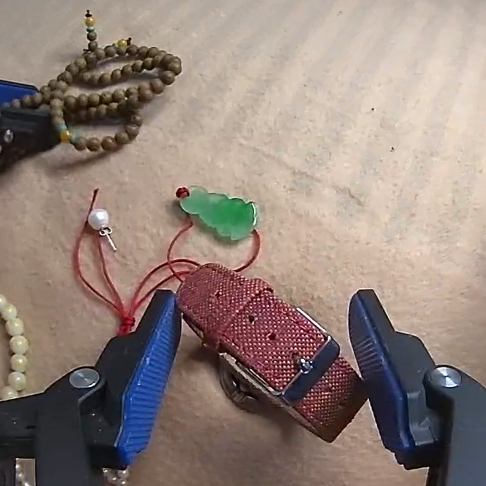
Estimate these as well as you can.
In this photo, with respect to the metal buckle, does the green jade pendant appear left or right?
=> Left
Hey, quick question: would the green jade pendant be narrow enough for the gripper if the fingers open to 3 cm?
=> Yes
To reach the green jade pendant, which vertical direction in the picture must the metal buckle travel?
=> Up
Moving the metal buckle so it sits at the green jade pendant: farther from the camera, or closer to the camera?
=> Farther
